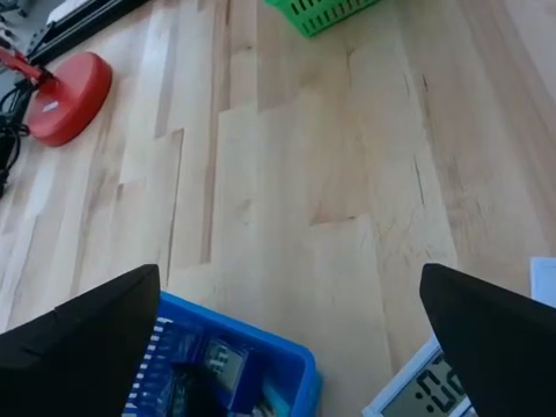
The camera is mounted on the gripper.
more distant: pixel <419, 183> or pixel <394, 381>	Pixel <419, 183>.
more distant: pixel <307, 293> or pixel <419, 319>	Pixel <307, 293>.
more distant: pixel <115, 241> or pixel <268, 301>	Pixel <115, 241>.
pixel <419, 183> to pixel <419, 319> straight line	0.086 m.
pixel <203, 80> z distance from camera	0.405 m.
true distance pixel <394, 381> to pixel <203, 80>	0.341 m.
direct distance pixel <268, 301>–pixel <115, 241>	0.189 m.
